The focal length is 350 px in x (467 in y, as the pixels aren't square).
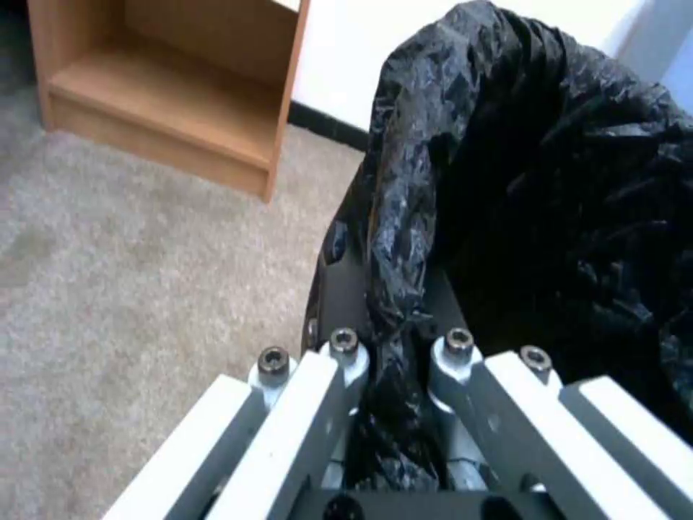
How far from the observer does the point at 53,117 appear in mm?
594

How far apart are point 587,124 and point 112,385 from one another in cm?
46.7

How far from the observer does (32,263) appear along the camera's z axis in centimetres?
43.9

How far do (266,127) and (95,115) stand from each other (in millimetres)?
302

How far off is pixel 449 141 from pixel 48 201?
608 millimetres

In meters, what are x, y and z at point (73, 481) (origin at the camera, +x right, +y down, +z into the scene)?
(-0.258, 0.157, 0.325)

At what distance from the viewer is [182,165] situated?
0.66 metres

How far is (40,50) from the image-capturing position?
54.1 cm

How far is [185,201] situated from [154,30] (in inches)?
16.08

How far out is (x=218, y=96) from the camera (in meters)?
0.75

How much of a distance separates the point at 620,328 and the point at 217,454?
23.3 centimetres

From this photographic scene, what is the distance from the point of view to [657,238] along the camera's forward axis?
191mm

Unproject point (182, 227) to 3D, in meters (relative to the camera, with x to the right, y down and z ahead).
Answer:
(-0.273, -0.038, 0.575)

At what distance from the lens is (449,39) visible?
134 millimetres

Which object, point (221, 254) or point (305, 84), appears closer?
point (221, 254)

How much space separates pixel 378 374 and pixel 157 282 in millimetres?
488

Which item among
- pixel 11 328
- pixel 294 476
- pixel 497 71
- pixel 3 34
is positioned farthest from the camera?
pixel 3 34

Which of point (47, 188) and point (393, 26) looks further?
point (393, 26)

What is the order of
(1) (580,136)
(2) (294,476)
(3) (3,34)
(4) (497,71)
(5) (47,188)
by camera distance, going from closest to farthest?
(2) (294,476)
(4) (497,71)
(1) (580,136)
(5) (47,188)
(3) (3,34)

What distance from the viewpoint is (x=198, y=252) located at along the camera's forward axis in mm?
556

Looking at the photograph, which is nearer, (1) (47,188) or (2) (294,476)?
(2) (294,476)

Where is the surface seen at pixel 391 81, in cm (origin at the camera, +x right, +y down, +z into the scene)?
(1.6, -4.9, 13.1)

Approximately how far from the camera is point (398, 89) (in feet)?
0.42
